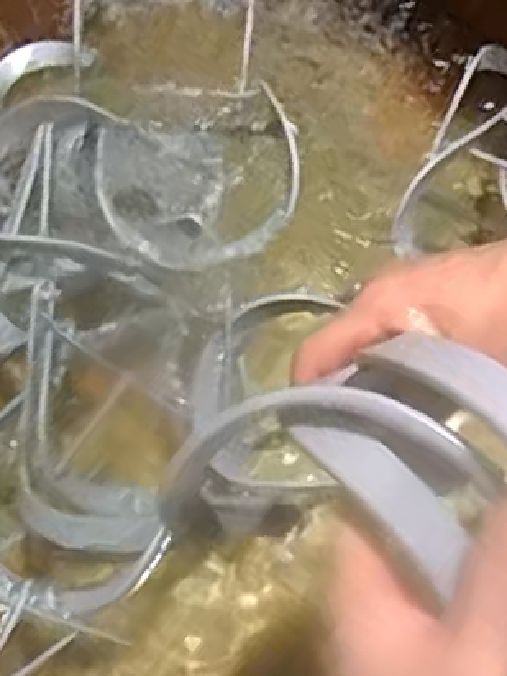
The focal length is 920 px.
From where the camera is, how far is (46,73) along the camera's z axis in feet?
2.89

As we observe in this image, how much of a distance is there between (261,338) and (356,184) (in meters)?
0.16

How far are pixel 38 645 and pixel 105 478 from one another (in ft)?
0.46

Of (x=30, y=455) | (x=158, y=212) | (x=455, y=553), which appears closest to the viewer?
(x=455, y=553)

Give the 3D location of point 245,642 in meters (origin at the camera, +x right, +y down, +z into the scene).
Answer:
(-0.007, 0.247, 0.740)

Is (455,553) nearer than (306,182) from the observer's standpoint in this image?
Yes

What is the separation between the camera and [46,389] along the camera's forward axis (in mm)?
735

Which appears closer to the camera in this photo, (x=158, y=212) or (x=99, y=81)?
(x=158, y=212)

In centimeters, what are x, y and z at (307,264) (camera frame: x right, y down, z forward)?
(4.5, -6.1, 77.3)

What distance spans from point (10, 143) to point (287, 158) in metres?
0.25

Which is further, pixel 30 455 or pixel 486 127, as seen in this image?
pixel 486 127

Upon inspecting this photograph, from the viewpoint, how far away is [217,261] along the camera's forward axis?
0.78 meters

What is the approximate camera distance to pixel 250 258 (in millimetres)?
780

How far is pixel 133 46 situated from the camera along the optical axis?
91.5 cm

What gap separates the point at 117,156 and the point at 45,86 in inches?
3.95

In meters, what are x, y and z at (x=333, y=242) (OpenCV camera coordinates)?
(0.068, -0.081, 0.783)

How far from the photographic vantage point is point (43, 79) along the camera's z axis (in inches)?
34.48

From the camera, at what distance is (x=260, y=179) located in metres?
0.81

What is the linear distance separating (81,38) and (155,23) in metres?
0.08

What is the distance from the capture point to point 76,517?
0.70 metres

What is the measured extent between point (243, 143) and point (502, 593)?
62.1cm

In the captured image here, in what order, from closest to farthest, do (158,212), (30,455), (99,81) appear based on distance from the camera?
(30,455), (158,212), (99,81)

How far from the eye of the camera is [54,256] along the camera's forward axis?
2.589 ft
